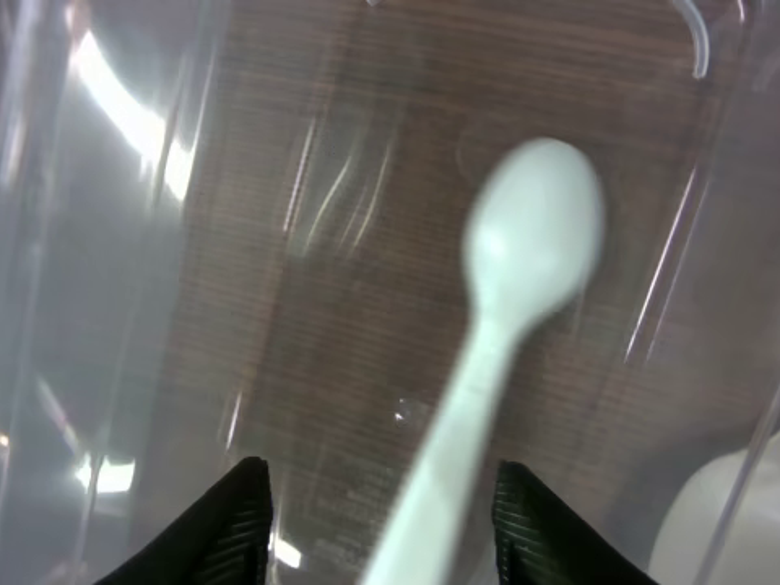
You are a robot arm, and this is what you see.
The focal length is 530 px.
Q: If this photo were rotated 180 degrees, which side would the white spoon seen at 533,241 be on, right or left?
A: left
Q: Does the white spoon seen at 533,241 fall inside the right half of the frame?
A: yes
